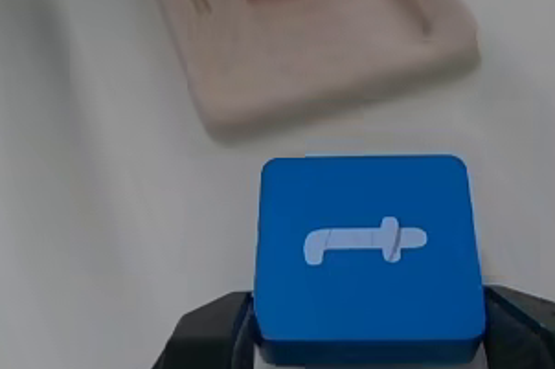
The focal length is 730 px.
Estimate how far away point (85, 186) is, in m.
0.15
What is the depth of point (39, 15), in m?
0.18
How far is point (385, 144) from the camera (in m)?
0.15
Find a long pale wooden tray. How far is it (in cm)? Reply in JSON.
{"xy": [344, 39], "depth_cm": 16.3}
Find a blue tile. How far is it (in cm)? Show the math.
Pixel: (368, 265)
Opposite edges: (257, 261), (478, 258)
Span in pixels = √((478 - 257)² + (261 - 258)²) = 221 px
Real span ≈ 3.0 cm
Depth = focal length × real span / span in pixels = 730 × 3.0 / 221 = 9.9 cm
